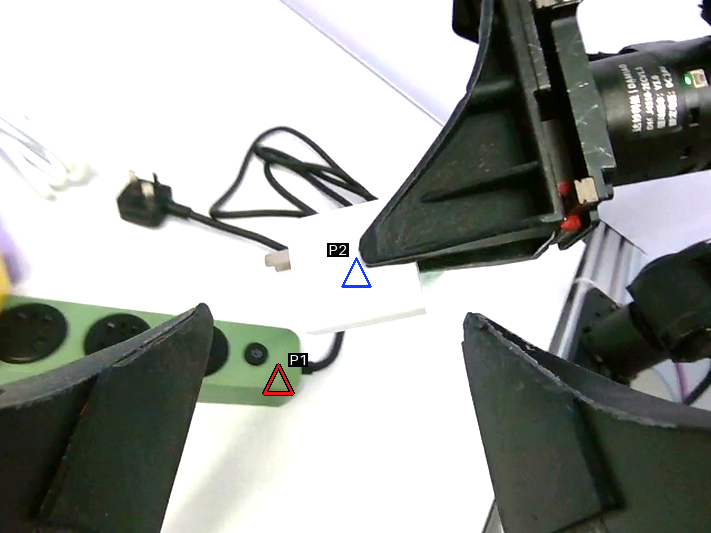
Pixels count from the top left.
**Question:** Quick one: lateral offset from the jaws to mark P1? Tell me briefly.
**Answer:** Looks like 43 mm left.

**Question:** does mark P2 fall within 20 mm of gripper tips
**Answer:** no

